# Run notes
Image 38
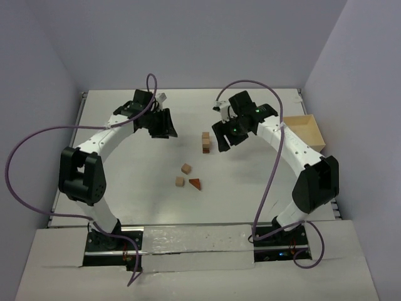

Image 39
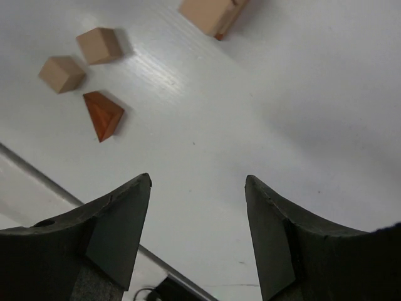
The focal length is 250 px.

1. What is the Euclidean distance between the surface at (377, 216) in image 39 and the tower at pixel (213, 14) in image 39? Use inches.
The distance of the surface at (377, 216) in image 39 from the tower at pixel (213, 14) in image 39 is about 11.6 inches.
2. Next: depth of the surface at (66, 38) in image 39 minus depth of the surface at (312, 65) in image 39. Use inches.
From the camera, the surface at (66, 38) in image 39 is more distant than the surface at (312, 65) in image 39 by 1.5 inches.
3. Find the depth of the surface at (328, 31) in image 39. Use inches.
In camera coordinates, the surface at (328, 31) in image 39 has a depth of 9.2 inches.
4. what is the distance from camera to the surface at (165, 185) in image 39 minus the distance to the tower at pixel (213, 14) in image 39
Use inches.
The camera's distance to the surface at (165, 185) in image 39 is greater than its distance to the tower at pixel (213, 14) in image 39 by 6.2 inches.
